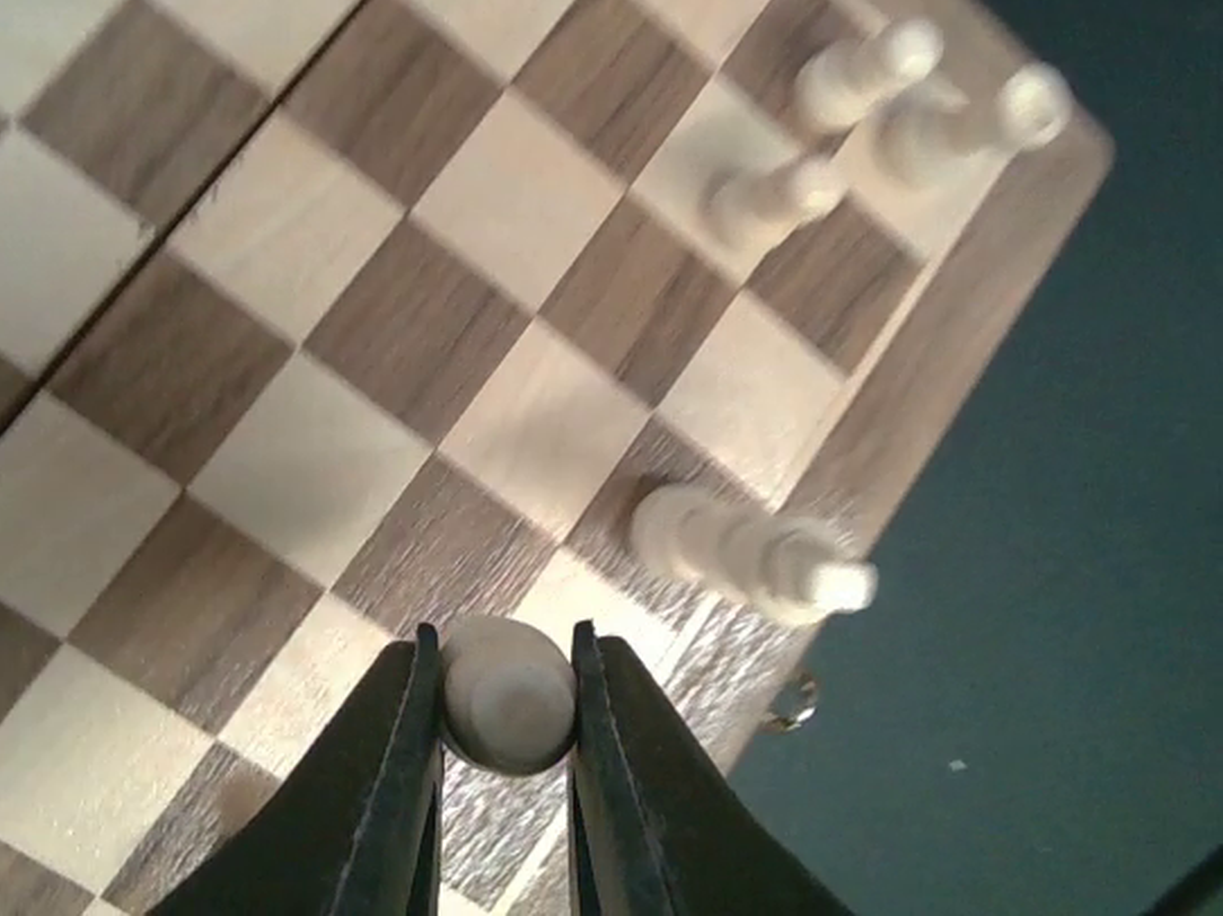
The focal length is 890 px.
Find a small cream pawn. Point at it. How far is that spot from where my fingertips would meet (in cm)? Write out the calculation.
Where the fingertips would meet: at (510, 686), depth ≈ 9.6 cm
Small cream pawn: at (854, 75), depth ≈ 16.4 cm
Forward = object depth − fingertip depth = 16.4 − 9.6 = 6.8 cm
Right of the fingertips ≈ 6.4 cm
Down from the fingertips ≈ -9.0 cm
Distance = √(forward² + right² + down²) = √(6.8² + 6.4² + (-9.0)²) = 13.0 cm
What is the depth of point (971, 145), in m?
0.167
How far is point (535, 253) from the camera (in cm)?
16.3
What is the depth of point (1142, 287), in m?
0.226
